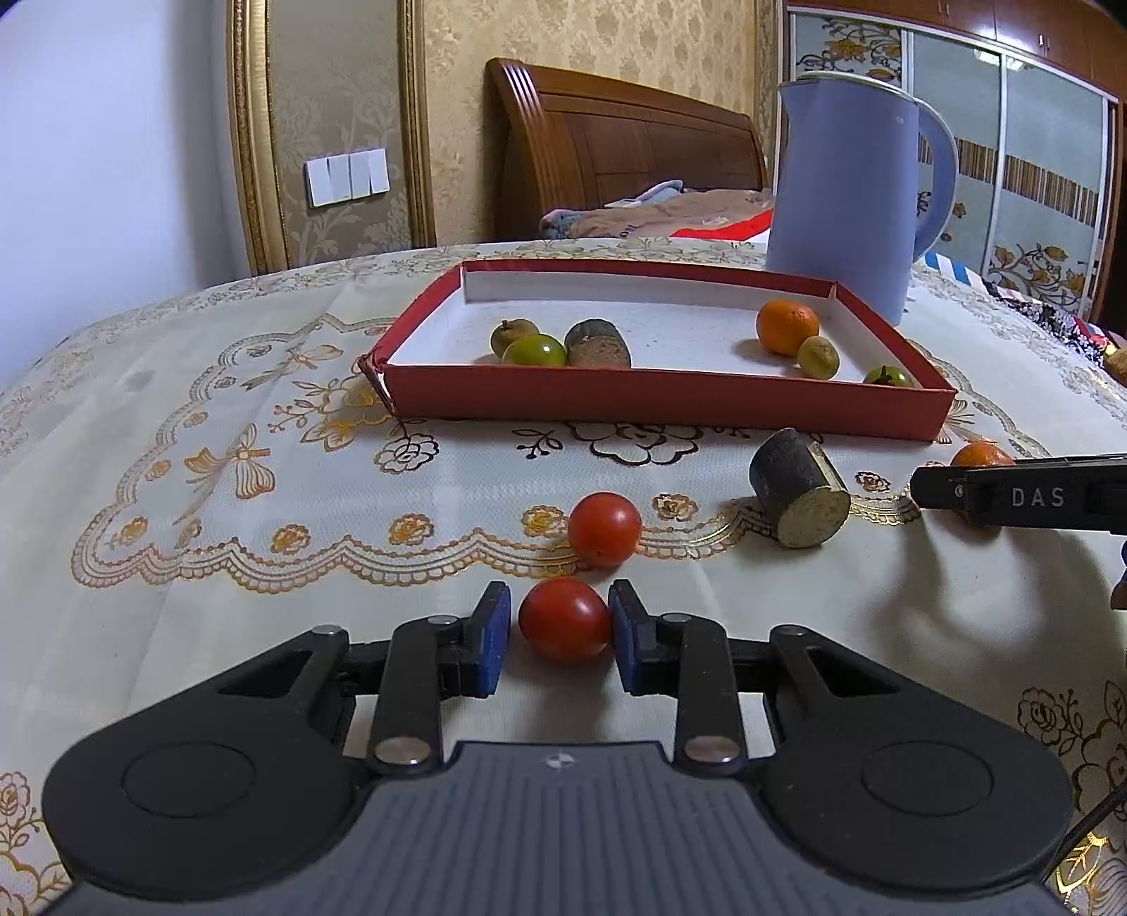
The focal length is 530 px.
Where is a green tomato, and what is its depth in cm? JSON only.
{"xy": [534, 348], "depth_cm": 27.4}
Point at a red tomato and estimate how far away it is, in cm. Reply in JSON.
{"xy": [565, 618], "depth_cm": 13.6}
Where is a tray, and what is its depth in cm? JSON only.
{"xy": [687, 319], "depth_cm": 38.1}
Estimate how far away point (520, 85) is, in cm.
101.5
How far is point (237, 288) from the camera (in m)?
0.539
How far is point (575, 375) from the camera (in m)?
0.246
